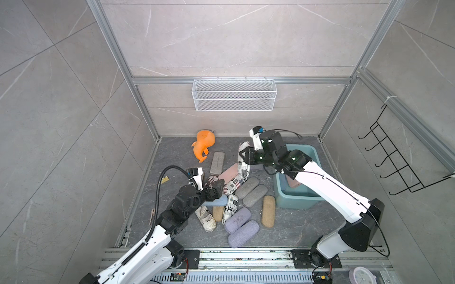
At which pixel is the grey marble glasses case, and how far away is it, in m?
(219, 157), 1.082 m
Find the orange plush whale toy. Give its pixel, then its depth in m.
(205, 139), 1.114 m
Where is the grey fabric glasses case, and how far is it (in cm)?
(257, 193), 91.6 cm
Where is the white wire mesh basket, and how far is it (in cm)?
(208, 96), 90.1 cm
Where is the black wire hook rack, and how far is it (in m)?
(411, 181), 0.661 m
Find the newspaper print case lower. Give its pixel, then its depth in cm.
(232, 207), 86.0 cm
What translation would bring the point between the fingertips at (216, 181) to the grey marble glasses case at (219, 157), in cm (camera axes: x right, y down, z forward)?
-0.8, -9.7, 31.7
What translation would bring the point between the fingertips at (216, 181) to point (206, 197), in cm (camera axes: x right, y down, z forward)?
-3.0, 4.9, -9.2
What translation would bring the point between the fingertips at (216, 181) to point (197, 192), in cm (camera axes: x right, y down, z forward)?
-6.1, 2.5, -10.2
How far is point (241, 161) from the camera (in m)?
0.727
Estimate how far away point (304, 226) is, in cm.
84.5
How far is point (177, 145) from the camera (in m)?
1.180
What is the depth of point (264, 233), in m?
0.820
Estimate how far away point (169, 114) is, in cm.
112.9
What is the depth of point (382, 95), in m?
0.744
